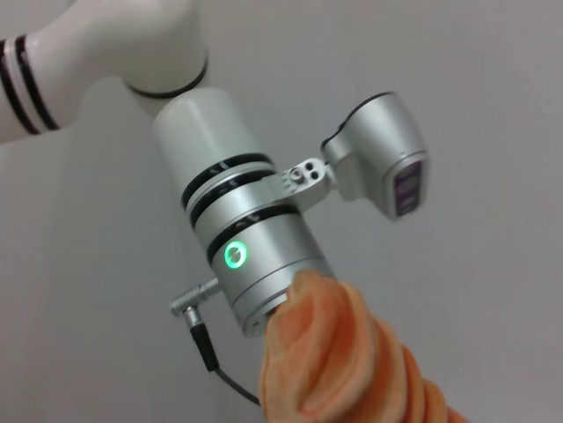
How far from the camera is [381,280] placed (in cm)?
77.8

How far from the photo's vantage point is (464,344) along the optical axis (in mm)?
709

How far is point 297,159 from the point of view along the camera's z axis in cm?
84.0

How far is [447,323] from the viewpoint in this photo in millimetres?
722
